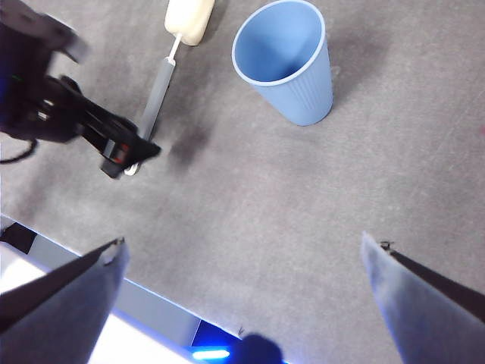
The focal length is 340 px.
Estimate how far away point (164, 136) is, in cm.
45.5
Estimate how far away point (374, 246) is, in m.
0.113
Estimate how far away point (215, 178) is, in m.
0.405
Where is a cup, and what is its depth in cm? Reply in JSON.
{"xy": [283, 64], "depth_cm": 36.0}
